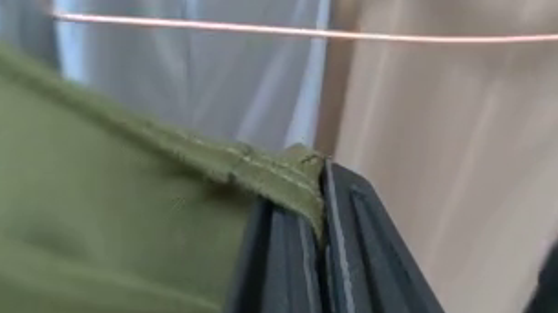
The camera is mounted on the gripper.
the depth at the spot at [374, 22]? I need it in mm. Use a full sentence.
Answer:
In this image, the depth of the spot at [374, 22] is roughly 630mm.
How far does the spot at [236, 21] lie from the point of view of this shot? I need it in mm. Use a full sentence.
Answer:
In this image, the depth of the spot at [236, 21] is roughly 676mm.
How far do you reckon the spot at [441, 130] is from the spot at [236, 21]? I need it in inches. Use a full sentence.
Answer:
Taking depth into account, the spot at [441, 130] and the spot at [236, 21] are 10.0in apart.
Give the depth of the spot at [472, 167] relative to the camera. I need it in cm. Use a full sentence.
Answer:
The camera is separated from the spot at [472, 167] by 63.8cm.
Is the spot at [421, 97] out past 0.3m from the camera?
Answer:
yes
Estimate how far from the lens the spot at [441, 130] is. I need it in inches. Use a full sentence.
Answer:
Relative to the camera, the spot at [441, 130] sits at a depth of 25.1in.
